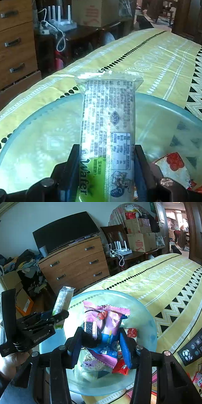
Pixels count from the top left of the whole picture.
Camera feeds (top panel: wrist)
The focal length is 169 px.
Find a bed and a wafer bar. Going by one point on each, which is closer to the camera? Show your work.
Bed: pixel (189, 73), depth ≈ 67.9 cm
Wafer bar: pixel (109, 144), depth ≈ 10.3 cm
Depths: 10.3 < 67.9
Answer: wafer bar
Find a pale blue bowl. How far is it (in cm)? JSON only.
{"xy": [16, 144], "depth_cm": 19.0}
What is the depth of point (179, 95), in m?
0.536
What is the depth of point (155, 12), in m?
3.535
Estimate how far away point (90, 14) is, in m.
1.377
